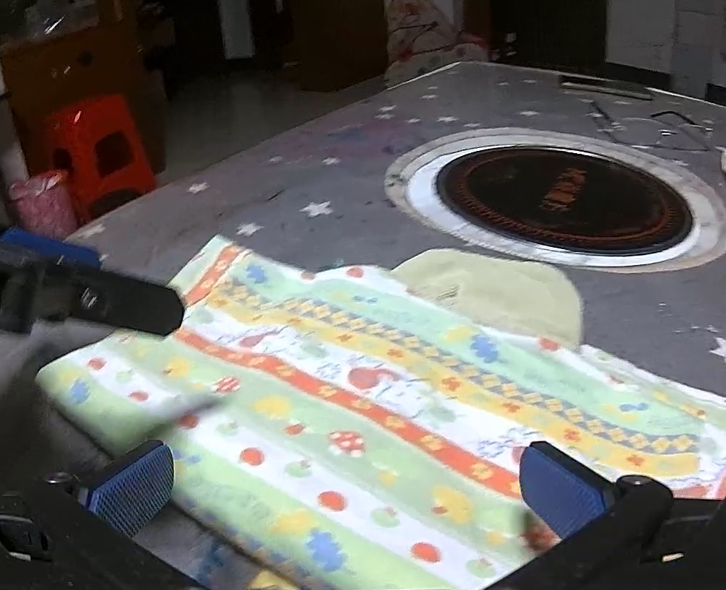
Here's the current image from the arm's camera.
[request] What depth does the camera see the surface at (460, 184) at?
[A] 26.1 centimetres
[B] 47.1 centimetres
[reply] [B] 47.1 centimetres
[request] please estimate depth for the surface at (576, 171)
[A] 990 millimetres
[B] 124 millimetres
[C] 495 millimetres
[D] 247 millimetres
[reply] [C] 495 millimetres
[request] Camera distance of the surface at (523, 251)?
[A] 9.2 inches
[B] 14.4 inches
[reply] [B] 14.4 inches
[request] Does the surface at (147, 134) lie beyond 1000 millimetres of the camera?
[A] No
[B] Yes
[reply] [B] Yes
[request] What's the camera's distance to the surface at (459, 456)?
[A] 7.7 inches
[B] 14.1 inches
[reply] [A] 7.7 inches
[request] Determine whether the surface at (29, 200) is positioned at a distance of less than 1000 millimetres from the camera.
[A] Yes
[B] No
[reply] [B] No
